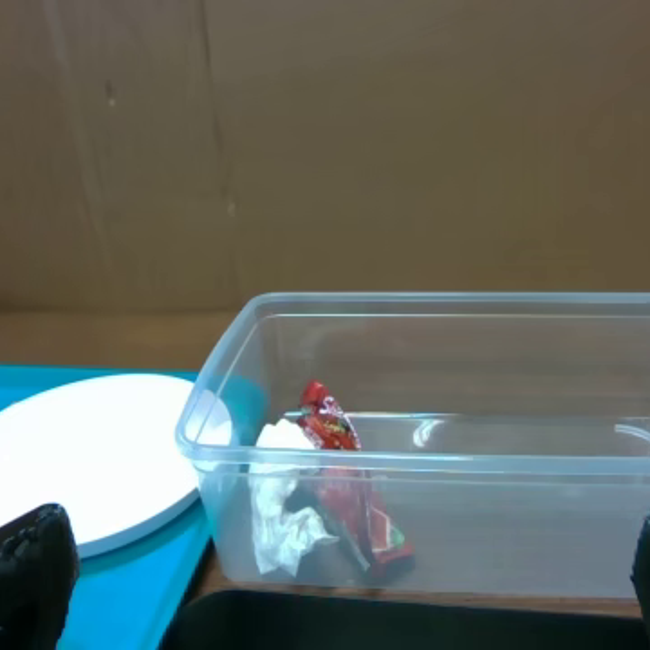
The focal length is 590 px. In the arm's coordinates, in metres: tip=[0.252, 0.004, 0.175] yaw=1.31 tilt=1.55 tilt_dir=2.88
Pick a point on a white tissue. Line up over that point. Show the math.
White tissue: pixel (291, 533)
Going straight down, the gripper lands: below the picture
Offset right in the picture: about -0.035 m
Offset up in the picture: about 0.145 m
Picture right, in the arm's axes = (cos(yaw), sin(yaw)) = (cos(1.31), sin(1.31)) = (0.258, 0.966)
Picture up, in the arm's axes = (-sin(yaw), cos(yaw)) = (-0.966, 0.258)
Move = offset right * picture right + offset up * picture up = -0.035 * (0.258, 0.966) + 0.145 * (-0.966, 0.258) = (-0.149, 0.004) m
Target = tip + move = (0.252, 0.004) + (-0.149, 0.004) = (0.103, 0.008) m
Distance to move = sqrt((-0.149)^2 + 0.004^2) = 0.149 m
Already lined up (within 0.02 m)? 0.149 >= 0.02, so no
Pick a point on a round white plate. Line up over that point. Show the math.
Round white plate: pixel (74, 450)
Going straight down, the gripper lands: below the picture
Offset right in the picture: about -0.202 m
Offset up in the picture: about 0.260 m
Picture right, in the arm's axes = (cos(yaw), sin(yaw)) = (cos(1.31), sin(1.31)) = (0.258, 0.966)
Picture up, in the arm's axes = (-sin(yaw), cos(yaw)) = (-0.966, 0.258)
Move = offset right * picture right + offset up * picture up = -0.202 * (0.258, 0.966) + 0.260 * (-0.966, 0.258) = (-0.303, -0.128) m
Target = tip + move = (0.252, 0.004) + (-0.303, -0.128) = (-0.051, -0.124) m
Distance to move = sqrt((-0.303)^2 + (-0.128)^2) = 0.329 m
Already lined up (within 0.02 m)? 0.329 >= 0.02, so no
